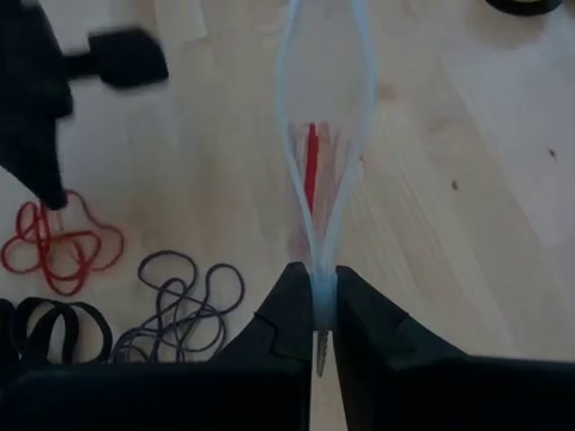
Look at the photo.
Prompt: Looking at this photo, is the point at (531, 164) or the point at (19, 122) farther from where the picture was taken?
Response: That's the point at (531, 164).

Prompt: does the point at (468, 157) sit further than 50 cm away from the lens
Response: No

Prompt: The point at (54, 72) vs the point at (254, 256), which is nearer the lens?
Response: The point at (54, 72) is closer to the camera.

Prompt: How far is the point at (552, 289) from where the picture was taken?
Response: It's roughly 24.2 cm from the lens.

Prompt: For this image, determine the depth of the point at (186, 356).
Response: I'd say 25.0 cm.

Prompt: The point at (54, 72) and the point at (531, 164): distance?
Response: approx 30.1 cm

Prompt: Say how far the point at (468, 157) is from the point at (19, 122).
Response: They're about 28.0 cm apart.

